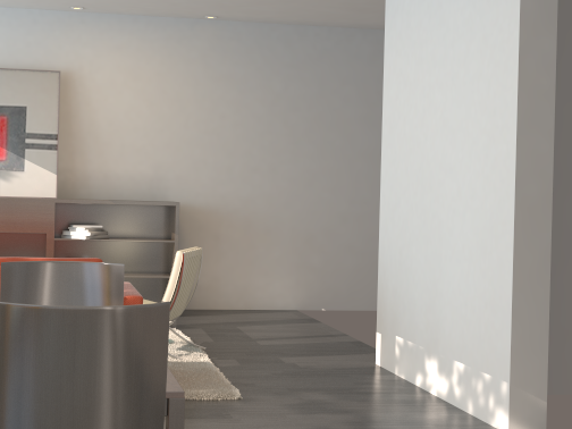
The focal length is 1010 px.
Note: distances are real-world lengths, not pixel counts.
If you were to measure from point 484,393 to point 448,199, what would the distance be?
1251mm

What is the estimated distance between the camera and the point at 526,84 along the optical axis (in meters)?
5.50

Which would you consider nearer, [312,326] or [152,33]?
[312,326]

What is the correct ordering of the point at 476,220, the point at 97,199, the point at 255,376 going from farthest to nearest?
the point at 97,199
the point at 255,376
the point at 476,220

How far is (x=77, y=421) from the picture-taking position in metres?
2.49

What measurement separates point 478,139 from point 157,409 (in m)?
3.78

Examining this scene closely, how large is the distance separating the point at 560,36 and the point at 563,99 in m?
0.41

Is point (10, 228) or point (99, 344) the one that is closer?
point (99, 344)

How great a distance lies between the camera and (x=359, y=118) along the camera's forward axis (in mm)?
11272

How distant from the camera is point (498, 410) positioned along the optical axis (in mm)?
5643

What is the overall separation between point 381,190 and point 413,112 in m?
0.83

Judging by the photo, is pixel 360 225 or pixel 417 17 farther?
pixel 360 225

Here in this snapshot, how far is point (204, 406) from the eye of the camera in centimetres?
593

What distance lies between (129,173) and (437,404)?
17.7 feet

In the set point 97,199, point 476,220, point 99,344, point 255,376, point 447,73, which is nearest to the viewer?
point 99,344

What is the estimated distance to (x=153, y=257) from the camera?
10.6 meters

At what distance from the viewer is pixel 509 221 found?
5.56 m

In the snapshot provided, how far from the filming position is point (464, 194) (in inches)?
242

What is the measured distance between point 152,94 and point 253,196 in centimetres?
156

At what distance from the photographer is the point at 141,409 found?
257cm

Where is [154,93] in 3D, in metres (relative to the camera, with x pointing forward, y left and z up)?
(10.74, 1.41, 1.30)

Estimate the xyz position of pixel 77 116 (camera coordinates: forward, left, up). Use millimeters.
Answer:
(10557, 2209, 1041)

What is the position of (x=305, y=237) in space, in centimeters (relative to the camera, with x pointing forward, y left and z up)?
(1116, -22, -26)
